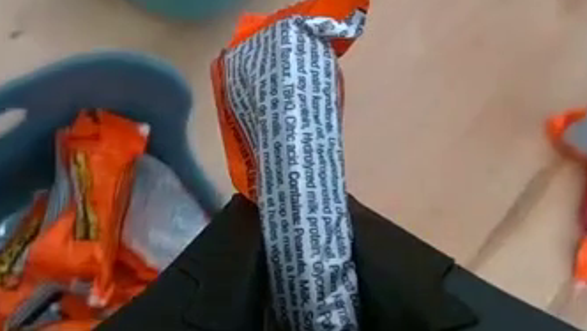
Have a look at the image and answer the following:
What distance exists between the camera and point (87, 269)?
19.5 cm

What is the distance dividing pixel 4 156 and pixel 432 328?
180 millimetres

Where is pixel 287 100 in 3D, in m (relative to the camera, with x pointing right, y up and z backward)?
(-0.001, 0.010, -0.091)

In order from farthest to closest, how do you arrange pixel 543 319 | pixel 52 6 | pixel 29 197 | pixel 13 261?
1. pixel 52 6
2. pixel 29 197
3. pixel 13 261
4. pixel 543 319

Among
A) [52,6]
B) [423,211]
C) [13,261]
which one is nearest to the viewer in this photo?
[13,261]

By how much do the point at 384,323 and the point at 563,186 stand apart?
321mm

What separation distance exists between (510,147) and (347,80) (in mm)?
109

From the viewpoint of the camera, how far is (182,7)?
0.867 feet

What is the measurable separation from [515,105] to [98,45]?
250mm

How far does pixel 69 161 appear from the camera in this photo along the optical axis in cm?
20.0

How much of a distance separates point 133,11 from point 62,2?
0.113 ft

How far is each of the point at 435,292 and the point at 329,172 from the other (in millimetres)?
26

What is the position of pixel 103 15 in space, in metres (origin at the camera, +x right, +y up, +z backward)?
(-0.094, 0.074, -0.271)

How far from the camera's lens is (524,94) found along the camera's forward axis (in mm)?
369

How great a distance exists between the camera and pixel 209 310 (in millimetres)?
63

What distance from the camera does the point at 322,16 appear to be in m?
0.104

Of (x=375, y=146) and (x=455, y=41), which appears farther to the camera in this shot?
(x=455, y=41)

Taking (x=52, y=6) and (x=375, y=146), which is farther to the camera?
(x=375, y=146)

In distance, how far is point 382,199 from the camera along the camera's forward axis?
305 mm

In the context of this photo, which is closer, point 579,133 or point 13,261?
point 13,261

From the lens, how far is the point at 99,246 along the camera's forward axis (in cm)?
19.8

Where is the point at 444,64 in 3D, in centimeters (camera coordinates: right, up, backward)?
(9.0, 6.1, -35.0)

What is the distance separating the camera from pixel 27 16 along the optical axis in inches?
10.03
